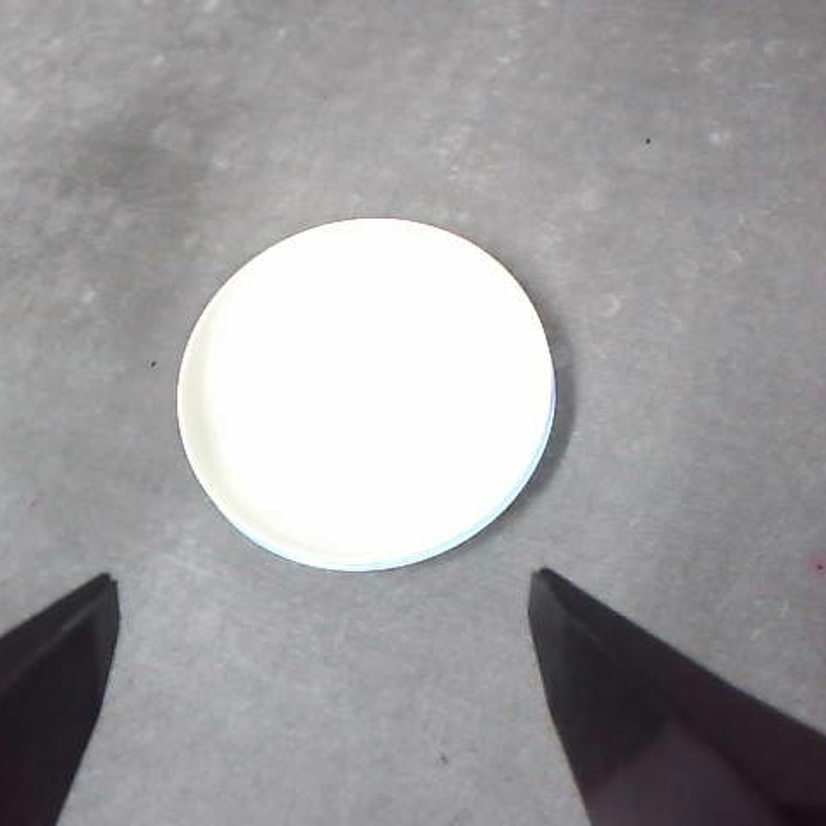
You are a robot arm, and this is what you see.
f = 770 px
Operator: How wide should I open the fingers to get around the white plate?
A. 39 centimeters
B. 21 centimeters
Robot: B
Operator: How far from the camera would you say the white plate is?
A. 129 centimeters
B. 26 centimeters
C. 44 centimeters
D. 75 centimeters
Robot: C
